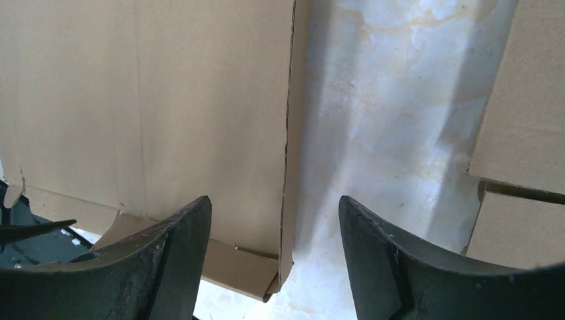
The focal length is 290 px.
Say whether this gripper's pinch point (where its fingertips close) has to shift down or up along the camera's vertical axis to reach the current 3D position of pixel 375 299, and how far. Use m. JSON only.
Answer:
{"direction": "down", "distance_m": 0.024}

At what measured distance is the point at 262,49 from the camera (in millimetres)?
175

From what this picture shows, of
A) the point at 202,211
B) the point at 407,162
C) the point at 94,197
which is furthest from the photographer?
the point at 94,197

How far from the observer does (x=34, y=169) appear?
28.3cm

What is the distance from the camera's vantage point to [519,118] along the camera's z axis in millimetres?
109

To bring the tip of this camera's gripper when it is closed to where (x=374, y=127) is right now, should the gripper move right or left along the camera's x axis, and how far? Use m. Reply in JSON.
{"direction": "right", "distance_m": 0.055}

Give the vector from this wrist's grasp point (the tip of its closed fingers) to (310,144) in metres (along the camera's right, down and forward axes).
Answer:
(0.021, -0.031, 0.027)

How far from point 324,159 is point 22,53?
286mm

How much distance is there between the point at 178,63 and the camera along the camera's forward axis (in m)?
0.198

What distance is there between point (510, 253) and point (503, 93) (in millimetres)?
65

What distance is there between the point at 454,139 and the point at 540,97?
4.5cm

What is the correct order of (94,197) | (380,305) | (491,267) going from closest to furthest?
(491,267) < (380,305) < (94,197)

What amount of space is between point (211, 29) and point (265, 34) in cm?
3.8

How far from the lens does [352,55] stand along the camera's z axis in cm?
15.8

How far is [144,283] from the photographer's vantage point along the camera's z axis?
7.4 cm

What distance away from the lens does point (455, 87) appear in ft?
0.470

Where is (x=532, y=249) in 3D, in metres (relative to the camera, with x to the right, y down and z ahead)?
(0.101, 0.035, 0.115)

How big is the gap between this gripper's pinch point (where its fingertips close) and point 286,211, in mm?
31

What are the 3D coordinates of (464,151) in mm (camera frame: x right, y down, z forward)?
(94, -5, 148)

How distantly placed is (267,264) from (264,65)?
0.411 ft

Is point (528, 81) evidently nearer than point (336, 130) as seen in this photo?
Yes

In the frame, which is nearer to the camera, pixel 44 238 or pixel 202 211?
pixel 202 211

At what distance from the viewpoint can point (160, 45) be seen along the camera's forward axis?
20.1 cm

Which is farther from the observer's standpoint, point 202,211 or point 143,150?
point 143,150

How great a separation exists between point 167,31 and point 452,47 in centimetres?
17.5

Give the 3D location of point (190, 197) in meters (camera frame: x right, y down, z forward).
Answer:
(-0.070, 0.027, 0.219)

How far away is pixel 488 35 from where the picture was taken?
0.134 meters
